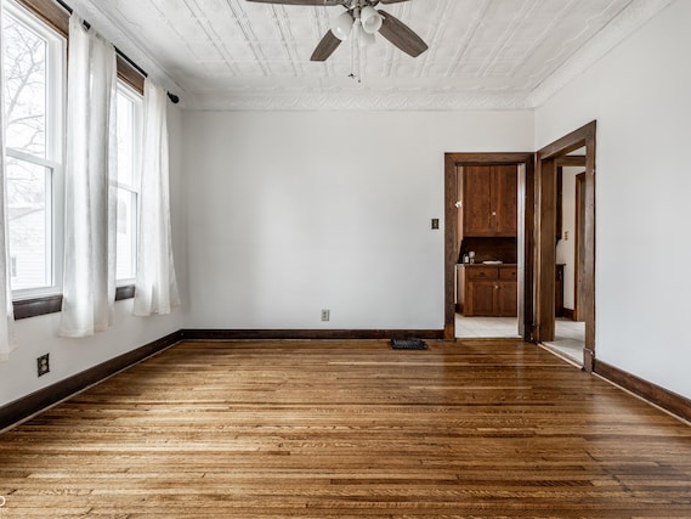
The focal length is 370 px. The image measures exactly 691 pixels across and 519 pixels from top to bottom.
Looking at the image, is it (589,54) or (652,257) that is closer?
(652,257)

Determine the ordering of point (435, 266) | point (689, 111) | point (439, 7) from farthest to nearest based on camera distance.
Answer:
point (435, 266) > point (439, 7) > point (689, 111)

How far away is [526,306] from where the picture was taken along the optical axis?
415 centimetres

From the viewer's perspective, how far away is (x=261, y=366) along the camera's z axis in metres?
3.31

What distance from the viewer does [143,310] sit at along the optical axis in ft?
10.9

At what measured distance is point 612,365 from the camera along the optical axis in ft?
9.29

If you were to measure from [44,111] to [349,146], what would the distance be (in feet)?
8.72

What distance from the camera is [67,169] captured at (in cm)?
252

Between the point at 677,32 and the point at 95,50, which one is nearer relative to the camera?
the point at 677,32

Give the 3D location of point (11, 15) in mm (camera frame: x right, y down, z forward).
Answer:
(-1941, -1421, 2254)

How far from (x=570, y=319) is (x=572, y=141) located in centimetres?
313

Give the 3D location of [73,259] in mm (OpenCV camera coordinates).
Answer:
(-1783, 0, 2527)

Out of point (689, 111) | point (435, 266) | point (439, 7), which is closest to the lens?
point (689, 111)

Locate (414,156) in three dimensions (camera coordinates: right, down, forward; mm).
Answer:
(788, -1170, 4211)

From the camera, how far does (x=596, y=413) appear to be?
2.26m

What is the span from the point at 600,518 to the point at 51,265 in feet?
10.7

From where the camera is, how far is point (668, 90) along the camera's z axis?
2311 millimetres

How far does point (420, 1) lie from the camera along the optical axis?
2572 millimetres

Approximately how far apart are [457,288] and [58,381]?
5413 mm

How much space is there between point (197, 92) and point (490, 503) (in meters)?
4.48

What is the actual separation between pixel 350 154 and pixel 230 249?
1737 mm

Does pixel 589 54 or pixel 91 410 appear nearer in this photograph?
pixel 91 410

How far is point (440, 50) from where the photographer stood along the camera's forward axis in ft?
10.6
